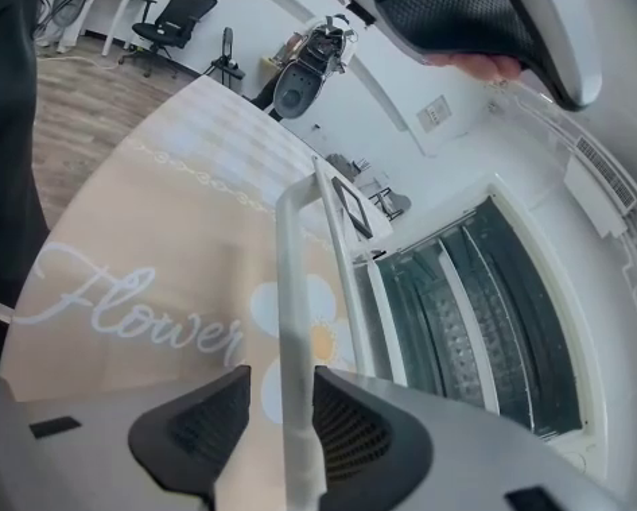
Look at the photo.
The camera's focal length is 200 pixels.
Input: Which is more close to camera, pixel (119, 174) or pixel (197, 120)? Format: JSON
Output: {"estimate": "pixel (119, 174)"}
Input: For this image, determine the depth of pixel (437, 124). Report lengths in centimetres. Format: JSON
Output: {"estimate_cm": 294.1}
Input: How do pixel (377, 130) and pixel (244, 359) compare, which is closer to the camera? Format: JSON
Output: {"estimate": "pixel (244, 359)"}
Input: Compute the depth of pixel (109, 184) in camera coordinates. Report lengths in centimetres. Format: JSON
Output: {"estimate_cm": 11.0}
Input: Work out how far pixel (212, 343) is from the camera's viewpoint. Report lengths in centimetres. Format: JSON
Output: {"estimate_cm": 12.5}
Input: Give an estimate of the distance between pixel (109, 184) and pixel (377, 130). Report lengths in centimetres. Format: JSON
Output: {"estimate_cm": 367.8}
